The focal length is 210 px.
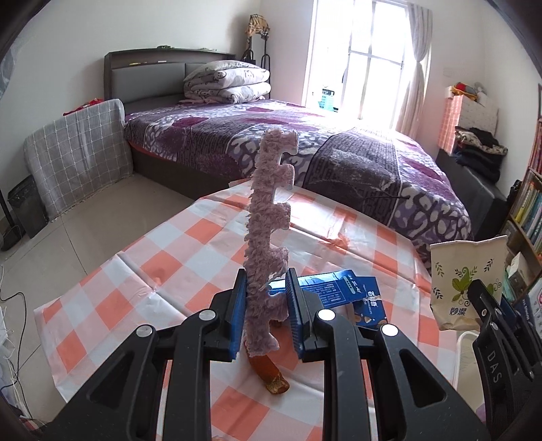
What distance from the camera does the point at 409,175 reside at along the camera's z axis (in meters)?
0.537

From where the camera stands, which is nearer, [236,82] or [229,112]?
[229,112]

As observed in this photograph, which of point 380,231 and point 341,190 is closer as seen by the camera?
point 380,231

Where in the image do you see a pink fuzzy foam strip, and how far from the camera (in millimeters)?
(269, 217), 126 millimeters

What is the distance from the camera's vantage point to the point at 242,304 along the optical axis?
0.094m

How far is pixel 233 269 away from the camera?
1.064 ft

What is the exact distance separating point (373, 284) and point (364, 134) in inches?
36.37

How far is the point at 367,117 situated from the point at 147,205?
8.083ft

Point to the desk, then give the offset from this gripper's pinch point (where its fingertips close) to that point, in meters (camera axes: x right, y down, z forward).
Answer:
[136, 271], offset (-0.217, 0.043, 0.161)

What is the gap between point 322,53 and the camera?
1899 millimetres

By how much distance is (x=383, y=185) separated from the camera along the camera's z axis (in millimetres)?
483

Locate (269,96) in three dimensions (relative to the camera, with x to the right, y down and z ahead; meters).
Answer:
(0.026, -1.705, 2.419)

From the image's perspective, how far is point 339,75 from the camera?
1982mm

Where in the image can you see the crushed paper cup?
(464, 275)

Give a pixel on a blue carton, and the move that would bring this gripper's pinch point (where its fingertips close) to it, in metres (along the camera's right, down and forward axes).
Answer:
(339, 292), offset (0.096, 0.055, 0.126)

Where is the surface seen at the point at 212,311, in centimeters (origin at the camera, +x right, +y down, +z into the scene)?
(-2.3, 3.6, 7.9)

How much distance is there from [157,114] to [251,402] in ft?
4.625

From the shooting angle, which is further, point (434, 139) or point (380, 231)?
point (434, 139)

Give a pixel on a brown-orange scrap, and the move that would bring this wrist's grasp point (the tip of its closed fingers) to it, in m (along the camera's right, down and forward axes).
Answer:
[269, 373], offset (0.003, 0.131, 0.060)

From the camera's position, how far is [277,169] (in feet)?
0.436

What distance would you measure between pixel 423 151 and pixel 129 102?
208.7 centimetres

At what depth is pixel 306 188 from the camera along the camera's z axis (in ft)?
1.889
